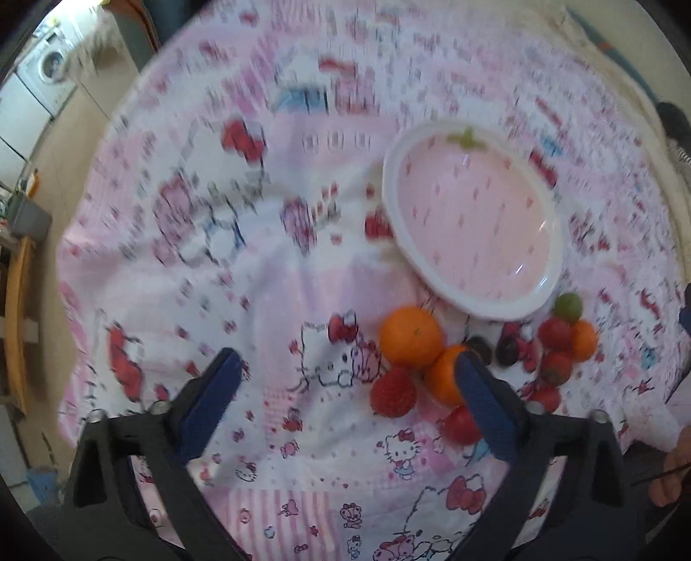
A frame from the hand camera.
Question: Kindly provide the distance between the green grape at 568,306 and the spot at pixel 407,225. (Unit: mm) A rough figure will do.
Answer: 185 mm.

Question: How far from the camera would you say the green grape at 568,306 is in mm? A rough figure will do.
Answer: 194 mm.

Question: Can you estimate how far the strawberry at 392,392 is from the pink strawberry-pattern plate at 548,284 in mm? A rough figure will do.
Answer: 176 mm.

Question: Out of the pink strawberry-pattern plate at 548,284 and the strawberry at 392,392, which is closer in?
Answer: The strawberry.

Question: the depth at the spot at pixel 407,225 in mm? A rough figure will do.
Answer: 205 mm.

